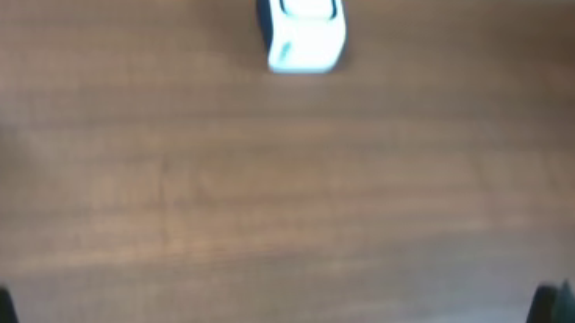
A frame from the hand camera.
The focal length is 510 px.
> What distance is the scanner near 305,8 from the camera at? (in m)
0.571 metres
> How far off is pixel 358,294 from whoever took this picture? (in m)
0.491 metres
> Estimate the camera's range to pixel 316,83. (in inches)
24.1 inches
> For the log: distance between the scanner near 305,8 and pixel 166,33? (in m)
0.165 metres
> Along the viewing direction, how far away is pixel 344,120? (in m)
0.595 metres
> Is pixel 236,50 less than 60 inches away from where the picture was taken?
yes
